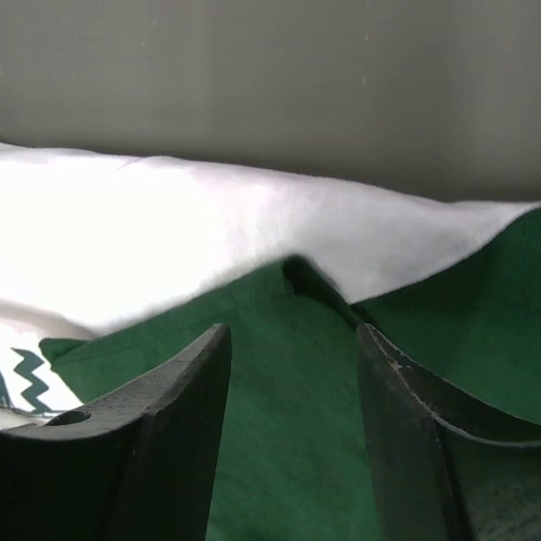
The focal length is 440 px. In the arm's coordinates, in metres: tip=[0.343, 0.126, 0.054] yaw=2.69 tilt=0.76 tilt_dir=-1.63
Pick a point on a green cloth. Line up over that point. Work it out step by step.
Green cloth: pixel (526, 324)
Going straight down, the gripper lands at: (312, 316)
Gap right in the image ≈ 0.073 m
Gap up in the image ≈ 0.008 m
Image right, in the arm's axes = (cos(yaw), sin(yaw)) = (cos(2.69), sin(2.69)) = (-0.900, 0.436)
Image up, in the arm's axes = (-sin(yaw), cos(yaw)) = (-0.436, -0.900)
Move = gap right × image right + gap up × image up = 0.073 × (-0.900, 0.436) + 0.008 × (-0.436, -0.900) = (-0.069, 0.025) m
Goal = tip + move = (0.343, 0.126) + (-0.069, 0.025) = (0.274, 0.151) m
Distance to move = √((-0.069)² + 0.025²) = 0.073 m
Lined up already (within 0.02 m)? 0.073 ≥ 0.02, so no
